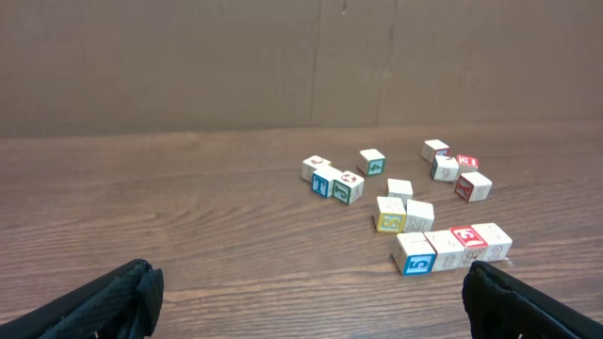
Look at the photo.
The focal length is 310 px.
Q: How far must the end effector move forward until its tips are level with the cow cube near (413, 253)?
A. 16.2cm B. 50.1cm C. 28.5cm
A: A
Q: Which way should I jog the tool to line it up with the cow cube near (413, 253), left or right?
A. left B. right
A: B
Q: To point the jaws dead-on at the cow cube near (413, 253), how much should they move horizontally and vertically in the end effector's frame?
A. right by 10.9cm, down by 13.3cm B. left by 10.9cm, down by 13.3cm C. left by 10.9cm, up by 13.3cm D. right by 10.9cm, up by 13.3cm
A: A
